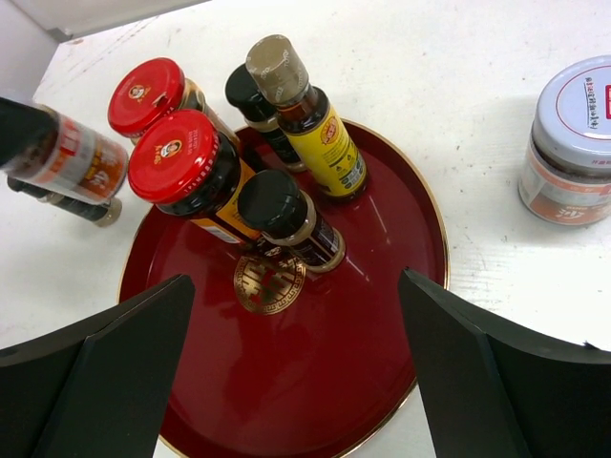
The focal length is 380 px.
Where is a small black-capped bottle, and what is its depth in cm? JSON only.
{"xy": [274, 207], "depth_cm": 22.4}
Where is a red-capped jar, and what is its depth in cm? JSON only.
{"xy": [187, 169], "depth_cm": 22.0}
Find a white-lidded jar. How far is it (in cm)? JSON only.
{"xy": [565, 178], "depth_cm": 20.8}
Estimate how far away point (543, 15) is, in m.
0.324
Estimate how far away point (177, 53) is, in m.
0.518
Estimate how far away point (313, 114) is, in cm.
23.4
